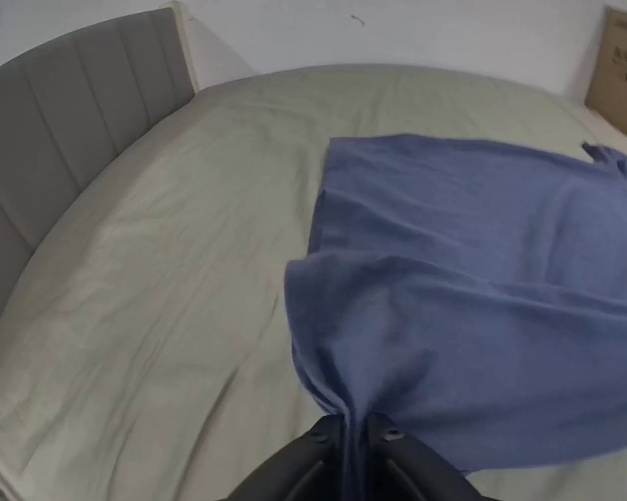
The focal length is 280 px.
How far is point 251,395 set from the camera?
14.6 centimetres

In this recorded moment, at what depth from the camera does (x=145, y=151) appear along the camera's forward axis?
0.505 metres

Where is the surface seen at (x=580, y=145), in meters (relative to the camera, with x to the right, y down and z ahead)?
(0.484, -0.233, 0.356)

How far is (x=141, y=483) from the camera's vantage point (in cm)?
11.1

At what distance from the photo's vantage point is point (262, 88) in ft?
2.232

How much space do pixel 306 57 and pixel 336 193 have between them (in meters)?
0.852

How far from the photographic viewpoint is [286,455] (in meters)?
0.069

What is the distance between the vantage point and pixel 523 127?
1.271 feet

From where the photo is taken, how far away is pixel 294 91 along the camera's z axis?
592 mm

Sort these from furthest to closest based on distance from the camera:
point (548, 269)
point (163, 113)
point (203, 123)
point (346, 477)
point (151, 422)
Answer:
point (163, 113), point (203, 123), point (548, 269), point (151, 422), point (346, 477)

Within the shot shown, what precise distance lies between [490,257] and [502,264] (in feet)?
0.035

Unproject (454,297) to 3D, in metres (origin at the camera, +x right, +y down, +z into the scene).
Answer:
(0.088, 0.028, 0.161)

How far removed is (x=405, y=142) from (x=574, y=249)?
0.751ft

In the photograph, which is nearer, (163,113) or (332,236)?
(332,236)

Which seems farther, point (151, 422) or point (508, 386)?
point (151, 422)

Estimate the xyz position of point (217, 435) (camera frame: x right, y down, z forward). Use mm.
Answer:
(-57, 100, 131)

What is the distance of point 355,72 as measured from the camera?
719 mm

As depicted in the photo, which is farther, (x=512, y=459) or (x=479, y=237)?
(x=479, y=237)

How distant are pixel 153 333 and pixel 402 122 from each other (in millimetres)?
409

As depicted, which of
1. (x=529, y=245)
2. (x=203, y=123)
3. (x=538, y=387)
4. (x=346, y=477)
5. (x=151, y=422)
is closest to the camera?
(x=346, y=477)

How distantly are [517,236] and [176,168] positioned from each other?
431 mm

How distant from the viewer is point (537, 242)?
188mm

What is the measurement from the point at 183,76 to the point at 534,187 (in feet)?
3.356
